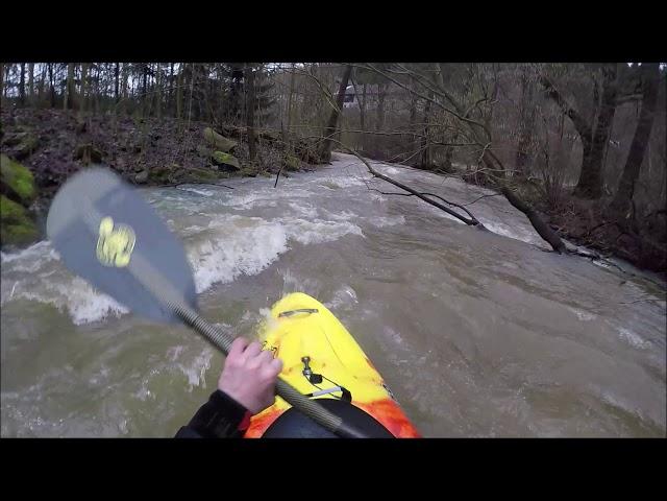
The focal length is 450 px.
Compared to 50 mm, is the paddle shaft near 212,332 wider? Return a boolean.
False
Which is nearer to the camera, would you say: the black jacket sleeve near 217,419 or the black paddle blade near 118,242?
black jacket sleeve
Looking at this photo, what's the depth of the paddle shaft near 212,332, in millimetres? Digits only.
956
